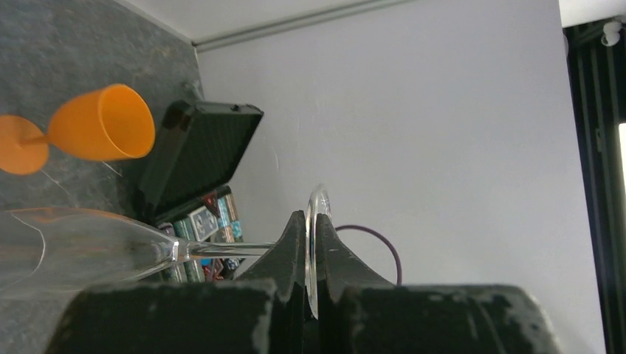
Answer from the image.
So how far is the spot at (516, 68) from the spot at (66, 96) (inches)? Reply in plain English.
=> Straight-line distance, the spot at (516, 68) to the spot at (66, 96): 36.7 inches.
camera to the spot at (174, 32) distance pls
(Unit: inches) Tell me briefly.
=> The spot at (174, 32) sits 30.7 inches from the camera.
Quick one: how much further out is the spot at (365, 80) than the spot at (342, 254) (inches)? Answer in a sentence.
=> The distance from the camera to the spot at (365, 80) exceeds that to the spot at (342, 254) by 29.7 inches.
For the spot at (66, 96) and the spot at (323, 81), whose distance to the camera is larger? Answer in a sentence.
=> Of the spot at (66, 96) and the spot at (323, 81), the one farther from the camera is the spot at (323, 81).
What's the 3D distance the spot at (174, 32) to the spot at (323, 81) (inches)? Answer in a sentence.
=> The spot at (174, 32) and the spot at (323, 81) are 15.4 inches apart.
